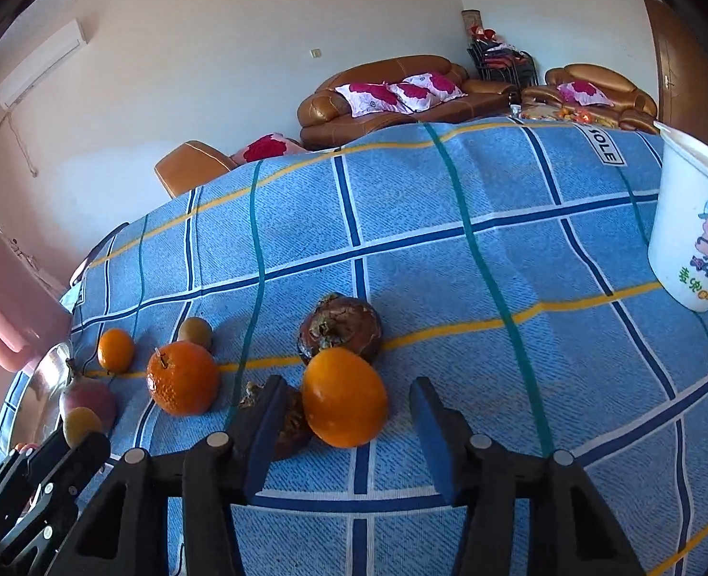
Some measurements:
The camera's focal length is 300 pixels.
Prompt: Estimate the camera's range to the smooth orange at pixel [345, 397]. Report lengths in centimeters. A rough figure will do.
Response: 10 centimeters.

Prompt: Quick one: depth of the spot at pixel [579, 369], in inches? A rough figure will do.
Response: 4 inches.

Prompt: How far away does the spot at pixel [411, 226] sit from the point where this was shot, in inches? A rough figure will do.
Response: 8 inches.

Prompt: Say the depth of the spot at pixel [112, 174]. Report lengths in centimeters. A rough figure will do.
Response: 154 centimeters.

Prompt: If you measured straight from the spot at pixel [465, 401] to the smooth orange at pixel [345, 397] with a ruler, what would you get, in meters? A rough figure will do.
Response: 0.05 meters.

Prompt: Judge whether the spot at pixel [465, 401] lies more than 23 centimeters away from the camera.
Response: No.

